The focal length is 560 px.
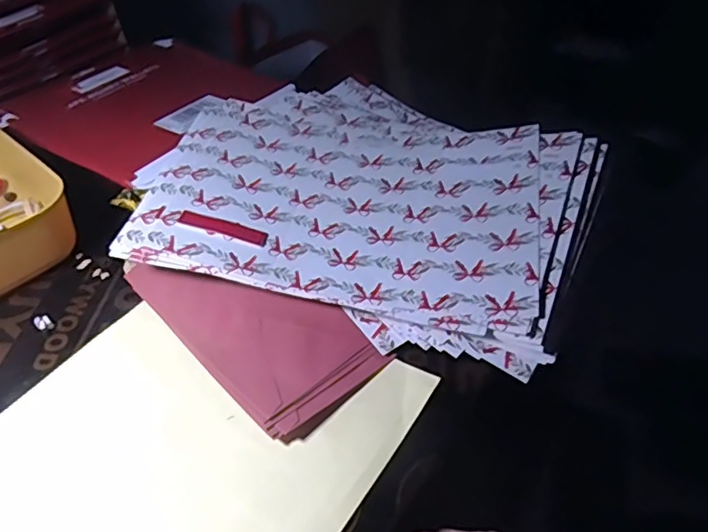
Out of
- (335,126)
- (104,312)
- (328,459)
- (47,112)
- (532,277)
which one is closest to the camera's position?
(328,459)

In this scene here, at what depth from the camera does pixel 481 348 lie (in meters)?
0.356

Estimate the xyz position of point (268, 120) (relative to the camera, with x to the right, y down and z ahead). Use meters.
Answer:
(-0.073, -0.125, 0.482)

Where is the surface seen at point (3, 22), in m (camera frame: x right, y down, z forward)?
(-0.364, -0.253, 0.583)

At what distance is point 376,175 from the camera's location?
442mm

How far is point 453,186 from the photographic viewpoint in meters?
0.424

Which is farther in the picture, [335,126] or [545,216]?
[335,126]

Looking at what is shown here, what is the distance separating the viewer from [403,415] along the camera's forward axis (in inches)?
13.27

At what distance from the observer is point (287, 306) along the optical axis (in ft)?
1.280

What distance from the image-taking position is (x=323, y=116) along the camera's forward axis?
496mm

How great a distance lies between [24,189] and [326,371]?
0.352 m

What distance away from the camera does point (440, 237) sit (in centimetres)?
39.4

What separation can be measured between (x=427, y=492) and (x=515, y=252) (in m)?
0.358

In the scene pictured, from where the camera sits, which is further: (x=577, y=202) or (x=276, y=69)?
(x=276, y=69)

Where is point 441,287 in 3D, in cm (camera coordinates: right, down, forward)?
(5.8, 1.4, 36.8)

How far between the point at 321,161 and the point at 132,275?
0.171m

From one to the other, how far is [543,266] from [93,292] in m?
0.323

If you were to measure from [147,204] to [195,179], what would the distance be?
0.041m

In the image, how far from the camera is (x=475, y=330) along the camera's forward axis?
346mm

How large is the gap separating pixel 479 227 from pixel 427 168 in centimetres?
7.5

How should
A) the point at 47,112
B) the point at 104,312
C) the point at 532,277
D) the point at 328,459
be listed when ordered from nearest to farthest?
the point at 328,459
the point at 532,277
the point at 104,312
the point at 47,112

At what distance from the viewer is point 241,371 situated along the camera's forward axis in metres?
0.353

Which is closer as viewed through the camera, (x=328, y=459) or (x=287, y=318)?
(x=328, y=459)
